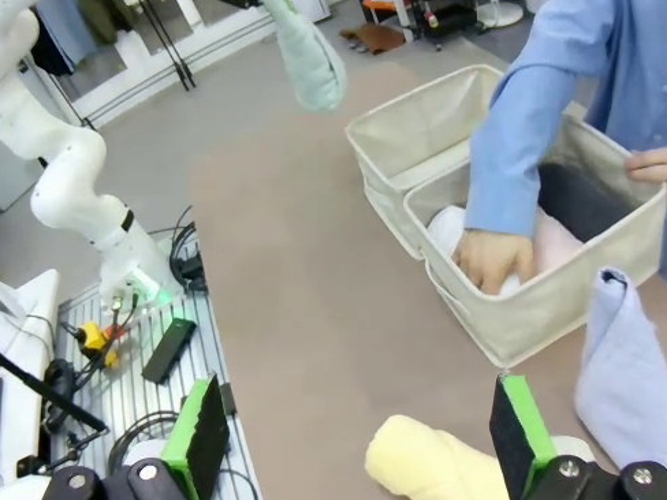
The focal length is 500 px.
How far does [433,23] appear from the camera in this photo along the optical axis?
2.957 metres

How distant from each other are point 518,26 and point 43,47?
12.092 feet

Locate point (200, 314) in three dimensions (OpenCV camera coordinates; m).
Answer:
(-0.285, 0.138, 1.033)

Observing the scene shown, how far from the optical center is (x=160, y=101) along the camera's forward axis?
4.023m

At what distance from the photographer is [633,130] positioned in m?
0.598

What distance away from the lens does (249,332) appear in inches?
29.80

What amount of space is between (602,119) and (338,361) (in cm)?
54.9

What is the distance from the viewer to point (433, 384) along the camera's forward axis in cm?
59.7

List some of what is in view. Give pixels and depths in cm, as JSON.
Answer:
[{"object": "yellow rolled towel", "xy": [436, 474], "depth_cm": 44.8}]

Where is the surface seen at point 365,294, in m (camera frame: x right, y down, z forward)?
(0.047, 0.066, 0.732)

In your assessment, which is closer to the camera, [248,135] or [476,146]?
[476,146]

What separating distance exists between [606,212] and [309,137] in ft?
2.211

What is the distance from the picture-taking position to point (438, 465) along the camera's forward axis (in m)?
0.453

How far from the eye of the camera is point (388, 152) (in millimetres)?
850

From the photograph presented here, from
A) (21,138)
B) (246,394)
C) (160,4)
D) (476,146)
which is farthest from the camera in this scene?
(160,4)

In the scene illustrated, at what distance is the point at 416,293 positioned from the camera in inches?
27.60

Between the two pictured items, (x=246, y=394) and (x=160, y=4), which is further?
(x=160, y=4)

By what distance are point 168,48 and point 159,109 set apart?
1.897 ft
